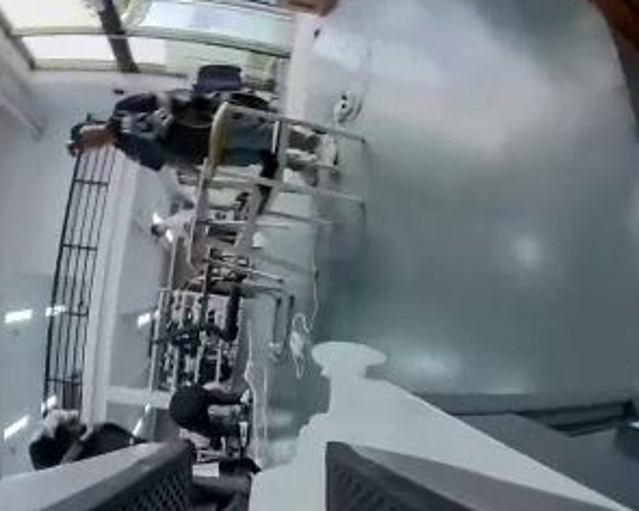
Query: quick q: the point at (9, 241) under 2 m from the cam? Write 1 for yes and 0 for no.
Result: 0
Query: Which one is more distant from the lens: the point at (425, 364) or the point at (74, 92)?
Result: The point at (74, 92)
Query: Need depth of the point at (131, 20) from the camera.
Result: ~3.6 m
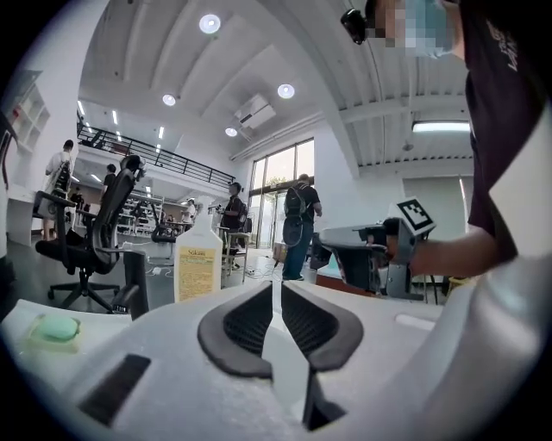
Query: quick q: the bottle at (198, 263) under 0.1 m from the cam? Write 1 for yes and 0 for no.
Result: 0
Query: Which one is more distant from the lens: the point at (342, 131) or the point at (194, 113)?
Result: The point at (194, 113)
Query: Need depth of the point at (203, 146) from the camera.
Result: ~5.5 m
